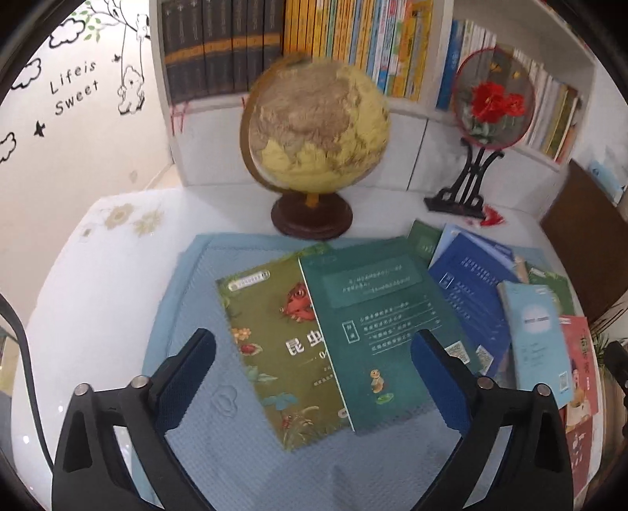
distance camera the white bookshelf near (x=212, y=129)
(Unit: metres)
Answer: approximately 0.369 m
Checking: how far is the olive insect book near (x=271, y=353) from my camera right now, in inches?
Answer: approximately 9.7 in
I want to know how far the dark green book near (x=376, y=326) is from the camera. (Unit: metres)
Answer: approximately 0.259 m
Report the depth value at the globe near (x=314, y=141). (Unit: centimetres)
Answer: approximately 21.5 cm
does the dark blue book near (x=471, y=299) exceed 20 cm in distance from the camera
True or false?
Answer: true
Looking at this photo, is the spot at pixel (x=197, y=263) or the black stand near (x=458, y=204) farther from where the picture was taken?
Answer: the black stand near (x=458, y=204)
